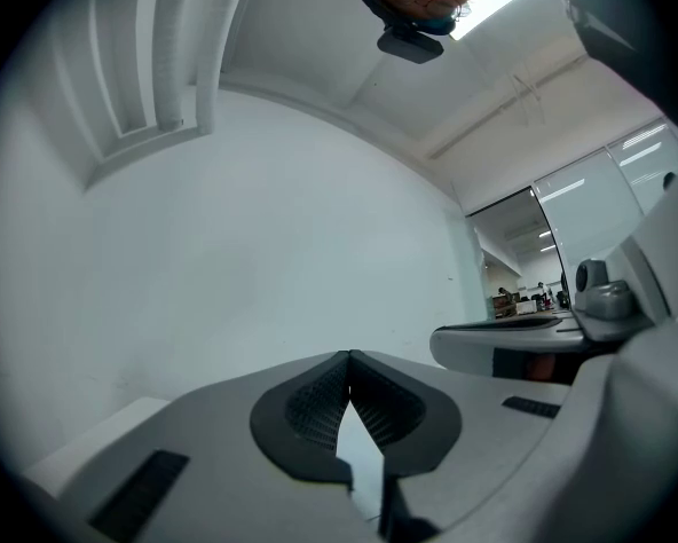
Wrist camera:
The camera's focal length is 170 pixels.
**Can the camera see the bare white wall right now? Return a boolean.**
True

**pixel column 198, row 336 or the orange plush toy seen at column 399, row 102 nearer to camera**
Not in this picture.

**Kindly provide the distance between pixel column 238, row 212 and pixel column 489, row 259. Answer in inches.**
109.6

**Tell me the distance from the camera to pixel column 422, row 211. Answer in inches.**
47.2

